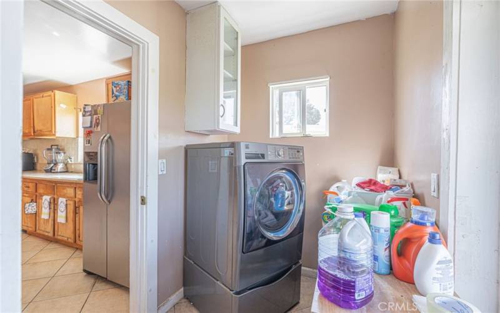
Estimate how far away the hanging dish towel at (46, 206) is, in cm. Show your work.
Edge pixels: (46, 195), (45, 219)
Actual size: about 32.0 cm
Size in the image = sqrt((46 - 45)^2 + (219 - 195)^2) = 24 px
Focal length: about 220 px
Distance = focal length * actual size / size in the image = 220 * 32.0 / 24 = 293.3 cm
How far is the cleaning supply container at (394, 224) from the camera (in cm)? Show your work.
Edge pixels: (380, 204), (393, 237)
Actual size: about 16.0 cm
Size in the image = sqrt((393 - 380)^2 + (237 - 204)^2) = 35 px
Distance = focal length * actual size / size in the image = 220 * 16.0 / 35 = 100.6 cm
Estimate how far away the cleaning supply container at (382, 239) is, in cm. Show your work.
Edge pixels: (379, 210), (382, 274)
Actual size: about 25.9 cm
Size in the image = sqrt((382 - 379)^2 + (274 - 210)^2) = 64 px
Distance = focal length * actual size / size in the image = 220 * 25.9 / 64 = 89.0 cm
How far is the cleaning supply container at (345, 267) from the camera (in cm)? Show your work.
Edge pixels: (352, 213), (352, 309)
Actual size: about 33.5 cm
Size in the image = 309 - 213 = 96 px
Distance = focal length * actual size / size in the image = 220 * 33.5 / 96 = 76.8 cm
